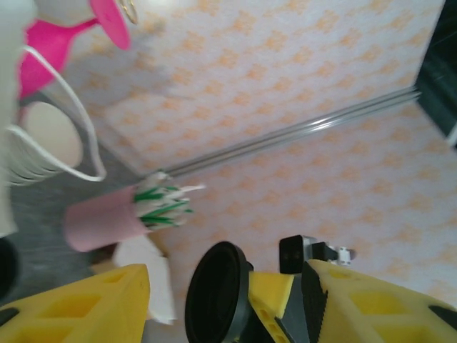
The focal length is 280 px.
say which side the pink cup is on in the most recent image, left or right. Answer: left
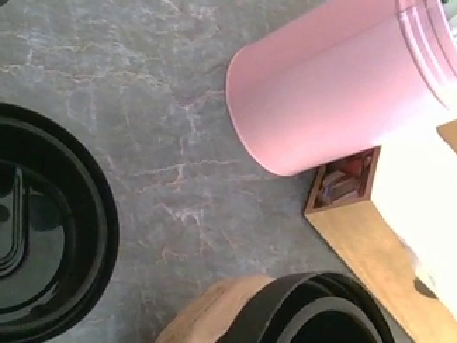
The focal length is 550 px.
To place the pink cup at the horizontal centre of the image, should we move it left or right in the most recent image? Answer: left
